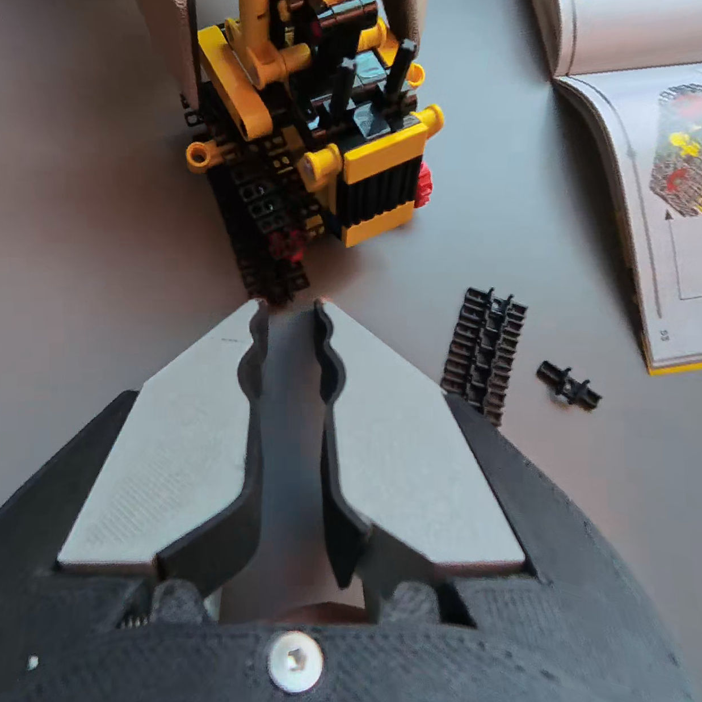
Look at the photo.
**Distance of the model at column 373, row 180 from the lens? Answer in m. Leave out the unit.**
0.127

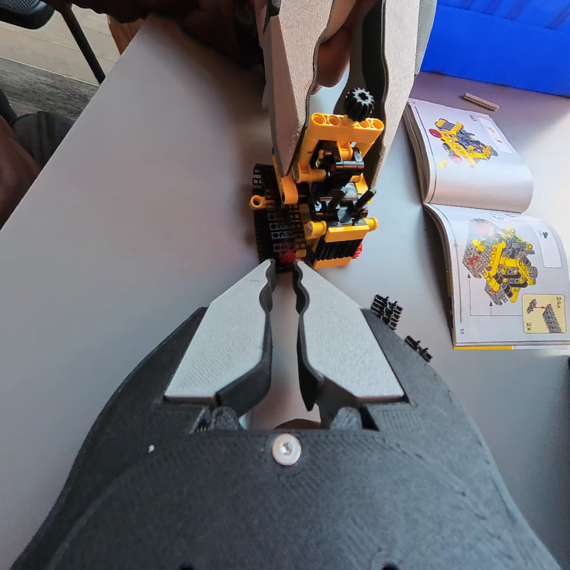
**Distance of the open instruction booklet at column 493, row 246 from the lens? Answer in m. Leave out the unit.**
0.180

